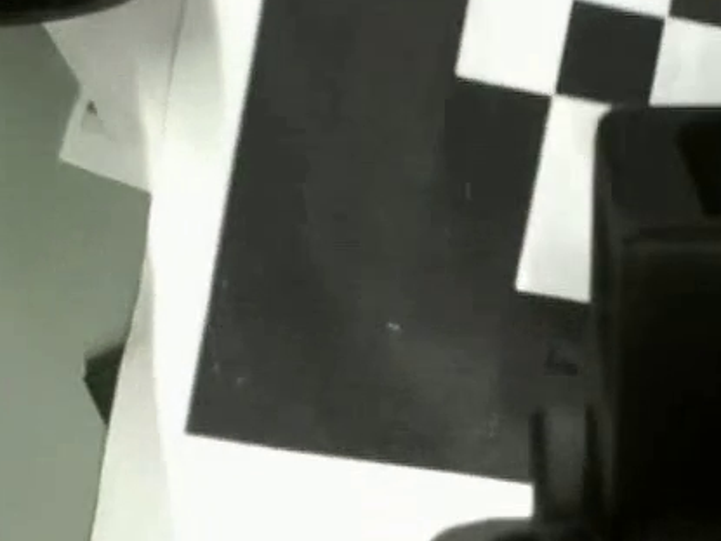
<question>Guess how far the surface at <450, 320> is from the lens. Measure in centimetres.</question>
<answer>That's 27.1 cm.</answer>
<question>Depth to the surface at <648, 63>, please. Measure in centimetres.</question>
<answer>It's roughly 26.8 cm from the lens.</answer>
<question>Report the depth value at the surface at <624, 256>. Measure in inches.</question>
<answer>Roughly 4.6 in.</answer>
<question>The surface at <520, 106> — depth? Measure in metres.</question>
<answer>That's 0.268 m.</answer>
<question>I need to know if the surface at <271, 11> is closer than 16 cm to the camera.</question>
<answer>No</answer>
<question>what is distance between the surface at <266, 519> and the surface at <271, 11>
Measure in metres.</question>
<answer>Just about 0.106 m.</answer>
